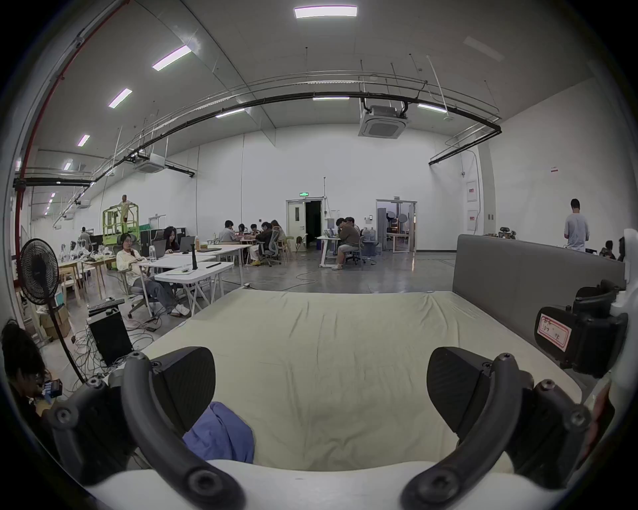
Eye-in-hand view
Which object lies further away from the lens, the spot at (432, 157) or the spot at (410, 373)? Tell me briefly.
The spot at (432, 157), it's more distant.

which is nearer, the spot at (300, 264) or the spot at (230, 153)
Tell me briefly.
The spot at (300, 264) is closer to the camera.

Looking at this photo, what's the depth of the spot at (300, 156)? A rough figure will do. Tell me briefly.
Its depth is about 23ft.

